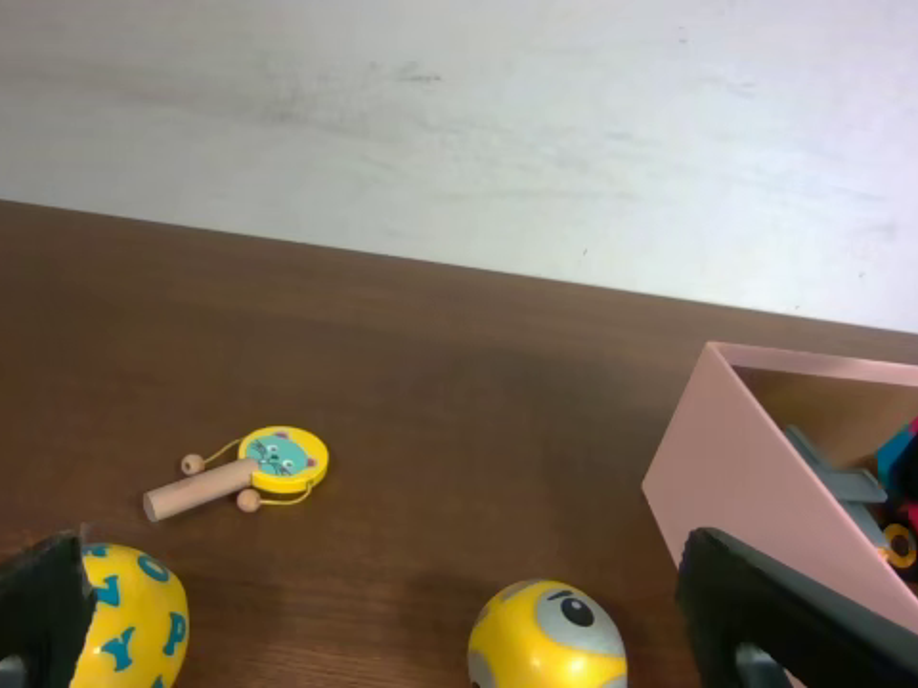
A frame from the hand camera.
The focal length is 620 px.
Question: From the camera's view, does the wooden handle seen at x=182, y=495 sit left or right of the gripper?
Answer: left

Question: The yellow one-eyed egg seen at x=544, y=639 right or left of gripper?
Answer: right

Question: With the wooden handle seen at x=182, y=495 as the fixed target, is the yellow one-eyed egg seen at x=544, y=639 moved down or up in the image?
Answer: up

